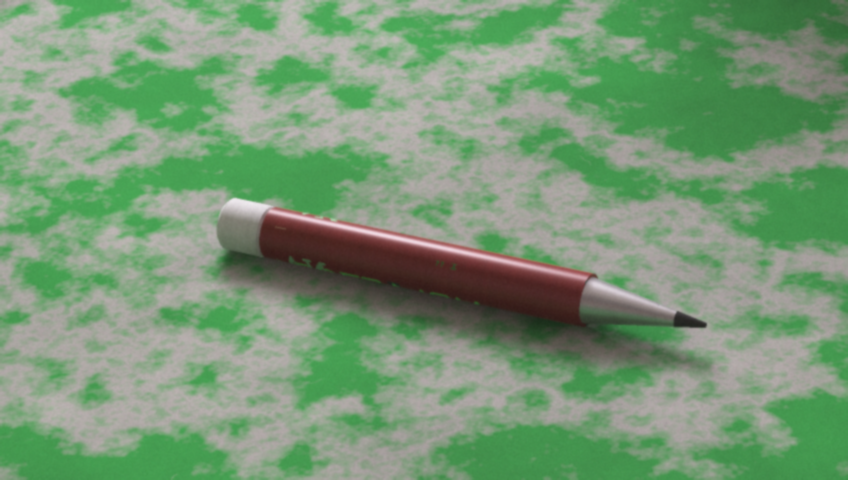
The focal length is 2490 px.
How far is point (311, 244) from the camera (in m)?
0.638
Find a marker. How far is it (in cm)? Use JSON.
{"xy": [438, 268], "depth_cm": 62.4}
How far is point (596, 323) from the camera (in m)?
0.613
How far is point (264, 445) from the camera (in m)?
0.581
